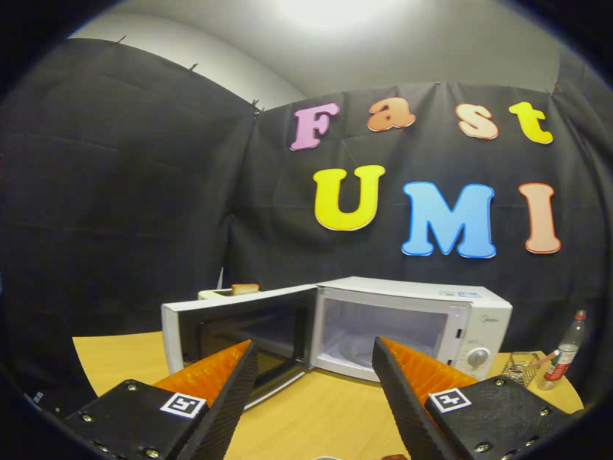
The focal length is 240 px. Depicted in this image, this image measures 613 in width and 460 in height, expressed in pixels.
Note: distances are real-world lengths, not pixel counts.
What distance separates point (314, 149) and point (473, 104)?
0.818m

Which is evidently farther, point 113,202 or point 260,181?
point 260,181

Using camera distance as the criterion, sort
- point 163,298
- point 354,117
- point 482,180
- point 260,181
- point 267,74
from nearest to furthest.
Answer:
point 482,180 < point 163,298 < point 354,117 < point 260,181 < point 267,74

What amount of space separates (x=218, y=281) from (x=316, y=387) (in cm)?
88.0

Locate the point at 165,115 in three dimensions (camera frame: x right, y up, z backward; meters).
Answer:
(-0.652, 0.625, -0.865)

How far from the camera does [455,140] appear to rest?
2.534 ft

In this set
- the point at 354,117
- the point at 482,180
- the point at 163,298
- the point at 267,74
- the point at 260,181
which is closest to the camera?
the point at 482,180

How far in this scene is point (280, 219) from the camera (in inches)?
42.69

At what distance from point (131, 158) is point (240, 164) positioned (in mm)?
631

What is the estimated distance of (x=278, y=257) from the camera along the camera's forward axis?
1047mm

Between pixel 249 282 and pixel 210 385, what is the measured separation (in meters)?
1.039

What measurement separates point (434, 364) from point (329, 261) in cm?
83.7

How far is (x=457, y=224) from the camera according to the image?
712 millimetres

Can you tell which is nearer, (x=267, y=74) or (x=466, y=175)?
(x=466, y=175)

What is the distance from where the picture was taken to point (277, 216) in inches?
43.15

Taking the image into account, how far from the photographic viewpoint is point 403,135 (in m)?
0.894

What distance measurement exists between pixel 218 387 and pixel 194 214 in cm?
108.6

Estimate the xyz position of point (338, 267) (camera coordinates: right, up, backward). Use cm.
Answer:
(12.2, -16.0, -90.6)

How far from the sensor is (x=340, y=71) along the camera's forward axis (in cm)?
198.4

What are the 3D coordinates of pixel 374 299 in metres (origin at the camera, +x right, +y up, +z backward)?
(0.117, -0.136, -0.388)

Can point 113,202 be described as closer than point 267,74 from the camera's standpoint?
Yes

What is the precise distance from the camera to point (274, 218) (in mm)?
1102

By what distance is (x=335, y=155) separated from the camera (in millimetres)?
1034
